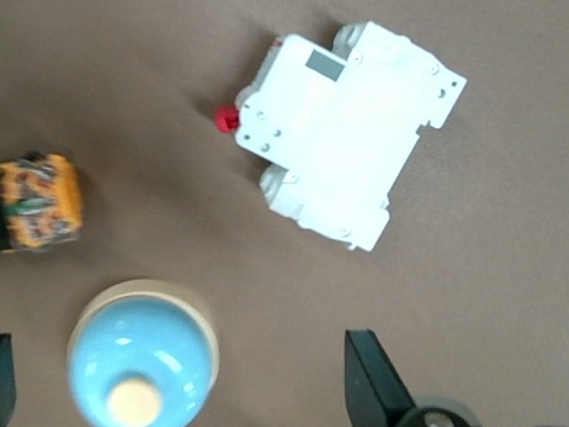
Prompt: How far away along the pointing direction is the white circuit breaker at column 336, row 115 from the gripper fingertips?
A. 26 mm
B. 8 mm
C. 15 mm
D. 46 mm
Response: D

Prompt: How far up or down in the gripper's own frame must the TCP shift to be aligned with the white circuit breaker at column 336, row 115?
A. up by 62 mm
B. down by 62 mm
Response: A

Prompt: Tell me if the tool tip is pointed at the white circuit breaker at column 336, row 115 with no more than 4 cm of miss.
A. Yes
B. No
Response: B

